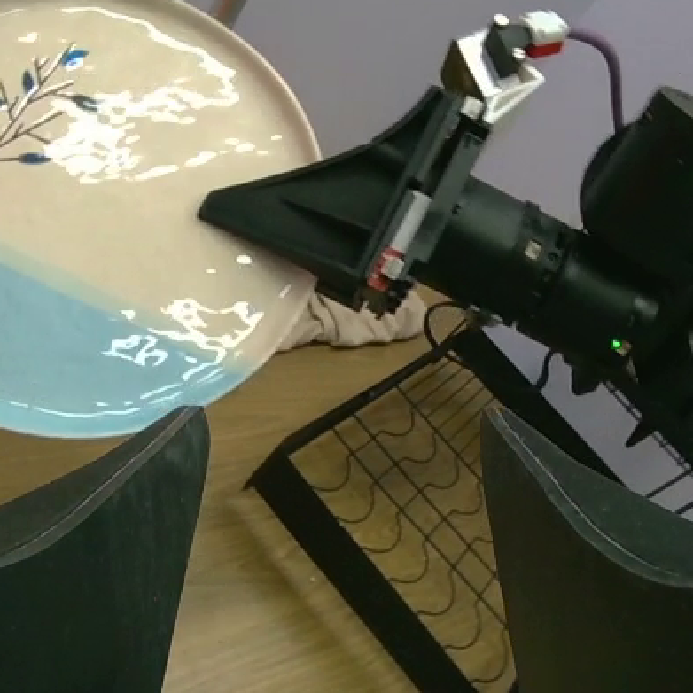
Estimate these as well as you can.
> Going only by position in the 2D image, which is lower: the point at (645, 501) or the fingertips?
the point at (645, 501)
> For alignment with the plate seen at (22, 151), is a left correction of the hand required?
yes
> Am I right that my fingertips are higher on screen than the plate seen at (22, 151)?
no
